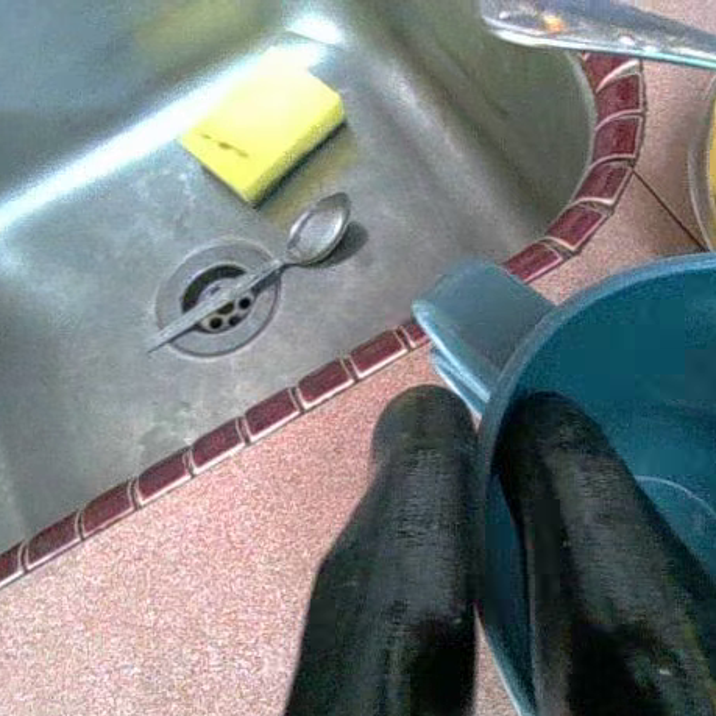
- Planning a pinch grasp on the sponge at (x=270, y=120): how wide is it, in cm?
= 9.6
